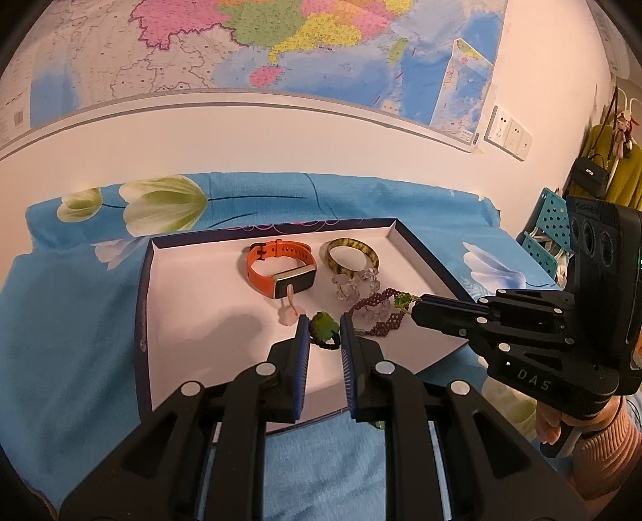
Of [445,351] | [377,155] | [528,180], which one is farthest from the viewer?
[528,180]

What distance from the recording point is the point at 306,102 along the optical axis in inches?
10.69

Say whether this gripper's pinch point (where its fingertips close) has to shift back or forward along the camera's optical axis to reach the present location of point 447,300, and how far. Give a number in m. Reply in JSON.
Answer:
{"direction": "forward", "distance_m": 0.019}

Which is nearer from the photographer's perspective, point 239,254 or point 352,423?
point 352,423

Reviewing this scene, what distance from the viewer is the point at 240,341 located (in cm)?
17.5

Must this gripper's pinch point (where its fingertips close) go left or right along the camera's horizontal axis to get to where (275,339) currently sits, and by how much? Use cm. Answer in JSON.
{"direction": "left", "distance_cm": 3.7}

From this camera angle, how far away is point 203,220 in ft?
0.978

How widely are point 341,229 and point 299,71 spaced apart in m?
0.209

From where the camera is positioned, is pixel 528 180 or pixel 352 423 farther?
pixel 528 180

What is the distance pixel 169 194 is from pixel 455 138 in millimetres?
489

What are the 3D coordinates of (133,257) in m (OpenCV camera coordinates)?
(-0.197, -0.001, 0.201)

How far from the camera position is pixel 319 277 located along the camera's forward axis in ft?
0.814

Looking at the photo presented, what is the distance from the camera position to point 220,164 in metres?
0.285

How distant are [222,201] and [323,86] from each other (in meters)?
0.200

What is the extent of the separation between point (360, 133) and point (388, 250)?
17.6cm

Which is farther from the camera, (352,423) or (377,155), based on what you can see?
(377,155)

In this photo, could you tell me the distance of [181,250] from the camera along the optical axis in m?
0.215

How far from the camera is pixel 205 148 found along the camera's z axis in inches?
10.39

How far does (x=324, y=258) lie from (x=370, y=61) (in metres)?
0.275

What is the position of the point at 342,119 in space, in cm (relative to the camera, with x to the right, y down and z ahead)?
(2.7, -19.3, 30.4)

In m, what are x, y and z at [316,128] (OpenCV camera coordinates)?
(-0.009, -0.176, 0.302)

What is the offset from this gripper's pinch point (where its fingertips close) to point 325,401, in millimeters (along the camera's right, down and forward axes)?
(2, 67, 24)

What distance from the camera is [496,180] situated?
0.511 meters

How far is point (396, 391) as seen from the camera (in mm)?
67

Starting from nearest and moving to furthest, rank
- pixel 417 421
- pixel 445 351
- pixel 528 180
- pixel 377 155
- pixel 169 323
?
pixel 417 421 → pixel 169 323 → pixel 445 351 → pixel 377 155 → pixel 528 180

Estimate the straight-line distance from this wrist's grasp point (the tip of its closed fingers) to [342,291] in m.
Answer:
0.106

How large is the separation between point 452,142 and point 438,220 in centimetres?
16.0
